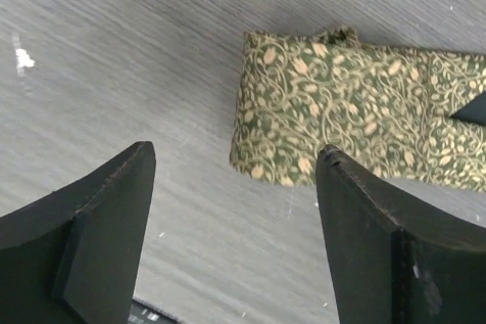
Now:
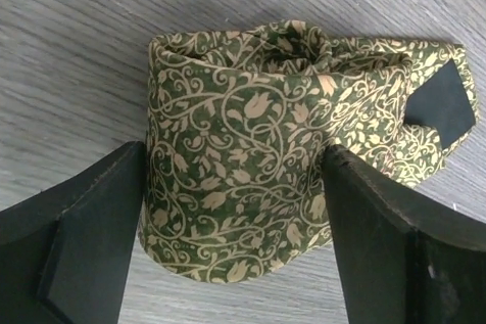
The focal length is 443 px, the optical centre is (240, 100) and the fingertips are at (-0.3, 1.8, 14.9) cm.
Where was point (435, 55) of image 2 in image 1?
out of view
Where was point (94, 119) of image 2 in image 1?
[225, 86]
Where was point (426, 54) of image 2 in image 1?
[482, 66]
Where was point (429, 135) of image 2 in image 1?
out of view
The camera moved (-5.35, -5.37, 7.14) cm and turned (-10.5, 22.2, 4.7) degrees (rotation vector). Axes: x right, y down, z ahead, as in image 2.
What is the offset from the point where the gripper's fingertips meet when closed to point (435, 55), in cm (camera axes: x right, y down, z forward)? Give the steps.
Match in image 1: out of view, so can't triangulate
Depth by eye ≈ 20.1 cm
Right of the camera = (x - centre x) · depth / focal length = (435 - 240) · 20.1 / 443 = 8.8 cm
Down from the camera = (y - centre y) · depth / focal length = (55 - 100) · 20.1 / 443 = -2.0 cm
Offset = (right, down, depth) - fingertips = (8.8, -2.0, 20.1) - (-0.3, 1.8, 14.9) = (9.1, -3.8, 5.2) cm
Would the fingertips close on that exact spot? no
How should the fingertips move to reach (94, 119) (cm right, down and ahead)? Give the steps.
Match in image 1: (225, 86)
Lens distortion: small
With the camera's turn undone = (225, 86) rotated by (10.5, -22.2, -4.7) degrees = (34, 6)
Disparity in y = 6 - 119 = -113 px
Pixels from centre = 6 - 100 = -94 px
Depth = (focal length · move down - pixels from centre · move ahead) / disparity = (443 · (-5.37) - (-94) · 7.14) / (-113) = (-2378.91 - (-671.16)) / (-113) = -1707.75 / (-113) = 15.1 cm
Right of the camera = (x - centre x) · depth / focal length = (94 - 240) · 15.1 / 443 = -5.0 cm
Down from the camera = (y - centre y) · depth / focal length = (119 - 100) · 15.1 / 443 = 0.6 cm
Offset = (right, down, depth) - fingertips = (-5.0, 0.6, 15.1) - (-0.3, 1.8, 14.9) = (-4.7, -1.2, 0.2) cm
Would the fingertips close on that exact spot? maybe
